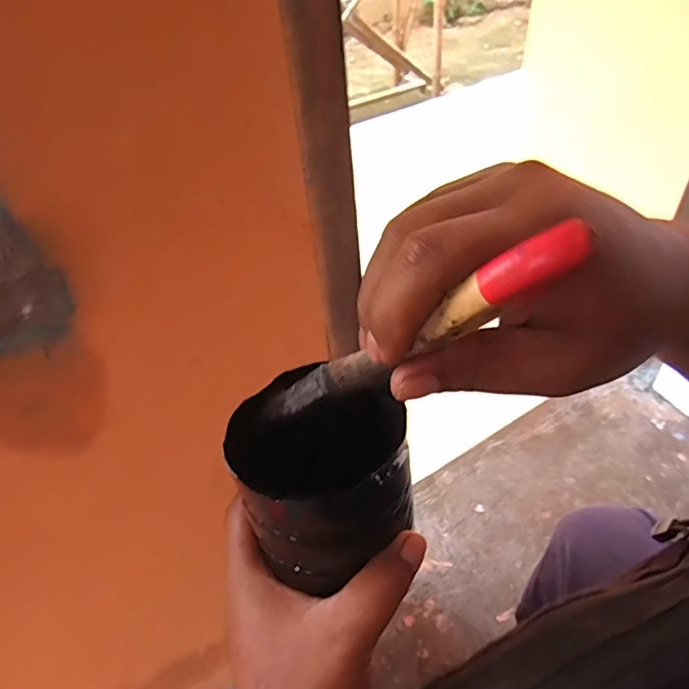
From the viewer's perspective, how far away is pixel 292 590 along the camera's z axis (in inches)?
10.38

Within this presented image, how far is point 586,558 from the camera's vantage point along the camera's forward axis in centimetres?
54.7

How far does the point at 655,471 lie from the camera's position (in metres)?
0.995

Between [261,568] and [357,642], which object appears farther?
[261,568]

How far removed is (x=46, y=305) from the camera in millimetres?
323

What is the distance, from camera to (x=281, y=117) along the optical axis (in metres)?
0.334

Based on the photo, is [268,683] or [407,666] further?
[407,666]

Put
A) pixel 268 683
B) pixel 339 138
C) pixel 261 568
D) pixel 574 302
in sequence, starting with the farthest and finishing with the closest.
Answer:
pixel 339 138 > pixel 261 568 > pixel 268 683 > pixel 574 302

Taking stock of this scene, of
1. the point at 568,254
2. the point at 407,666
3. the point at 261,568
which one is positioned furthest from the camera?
the point at 407,666

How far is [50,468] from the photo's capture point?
0.395 m

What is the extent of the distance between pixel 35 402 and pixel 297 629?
241 millimetres

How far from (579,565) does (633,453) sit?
558mm

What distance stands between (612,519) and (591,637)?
38.0 centimetres

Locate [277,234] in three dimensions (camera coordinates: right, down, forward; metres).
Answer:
(-0.050, -0.082, 0.393)

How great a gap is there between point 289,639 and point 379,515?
0.070m

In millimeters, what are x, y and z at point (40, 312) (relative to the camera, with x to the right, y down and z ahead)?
(-188, -20, 324)

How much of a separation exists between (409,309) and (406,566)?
151mm

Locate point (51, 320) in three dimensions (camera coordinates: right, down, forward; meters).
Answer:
(-0.185, -0.015, 0.331)

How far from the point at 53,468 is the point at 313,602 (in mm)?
251

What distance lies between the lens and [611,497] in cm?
94.5

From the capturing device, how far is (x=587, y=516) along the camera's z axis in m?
0.598

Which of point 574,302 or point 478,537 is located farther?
point 478,537

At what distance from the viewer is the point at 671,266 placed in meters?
0.208
